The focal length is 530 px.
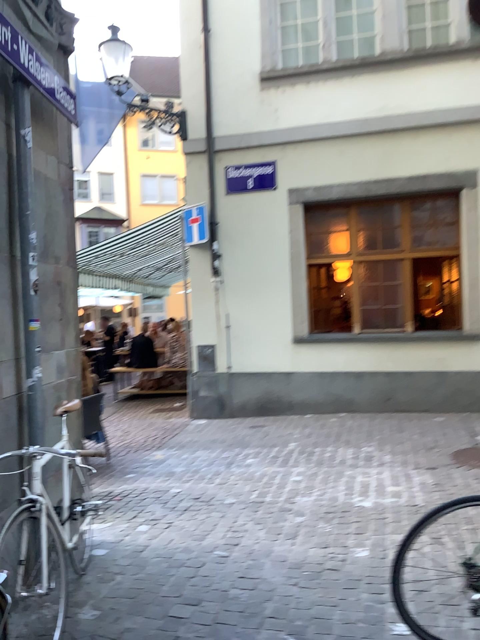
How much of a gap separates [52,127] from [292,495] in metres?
3.13

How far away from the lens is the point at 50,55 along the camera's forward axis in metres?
3.27

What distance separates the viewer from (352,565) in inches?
114

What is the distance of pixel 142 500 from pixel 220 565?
143cm

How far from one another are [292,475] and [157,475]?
1.27 metres

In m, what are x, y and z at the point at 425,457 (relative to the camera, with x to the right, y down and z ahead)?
(1.74, 1.35, 4.97)

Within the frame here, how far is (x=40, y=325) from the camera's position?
10.0 feet

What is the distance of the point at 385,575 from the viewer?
110 inches

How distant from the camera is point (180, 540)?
3.35 meters

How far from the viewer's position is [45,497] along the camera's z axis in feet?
7.34

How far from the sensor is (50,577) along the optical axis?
6.94 ft

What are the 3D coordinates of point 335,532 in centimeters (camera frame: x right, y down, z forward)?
(61, 139, 336)

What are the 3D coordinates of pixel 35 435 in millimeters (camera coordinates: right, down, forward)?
(-1086, 650, 2832)

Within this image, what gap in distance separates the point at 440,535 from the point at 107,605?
6.39 ft

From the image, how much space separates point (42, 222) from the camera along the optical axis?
3072mm

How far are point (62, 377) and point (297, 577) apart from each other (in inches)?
68.5

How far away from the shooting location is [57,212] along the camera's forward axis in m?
3.27
